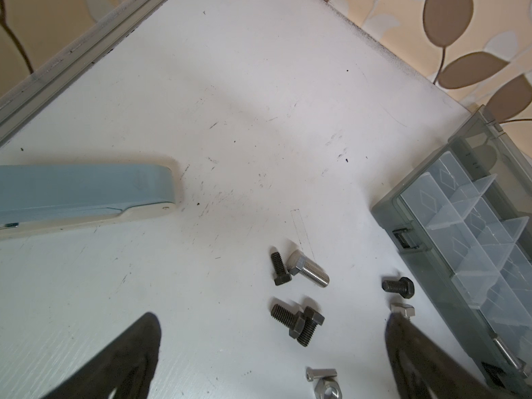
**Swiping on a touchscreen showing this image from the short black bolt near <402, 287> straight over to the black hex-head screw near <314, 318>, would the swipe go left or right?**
left

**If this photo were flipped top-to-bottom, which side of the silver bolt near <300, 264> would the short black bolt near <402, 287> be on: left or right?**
right

